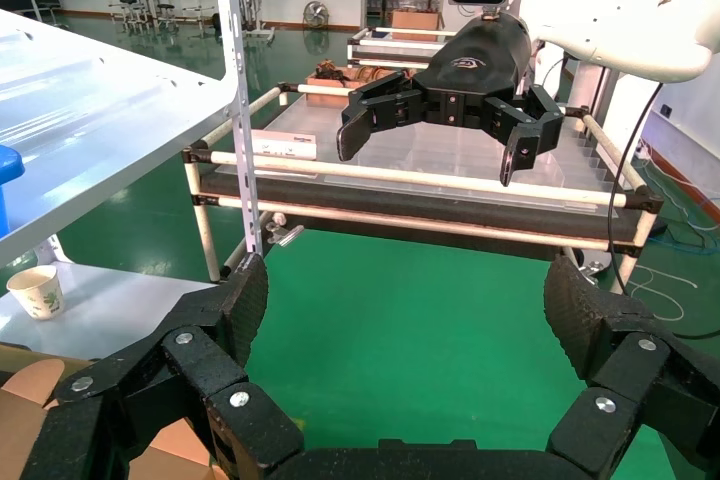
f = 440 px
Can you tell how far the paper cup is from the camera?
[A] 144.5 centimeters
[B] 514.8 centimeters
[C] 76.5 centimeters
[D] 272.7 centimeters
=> [C]
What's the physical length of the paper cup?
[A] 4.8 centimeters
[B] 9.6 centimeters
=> [B]
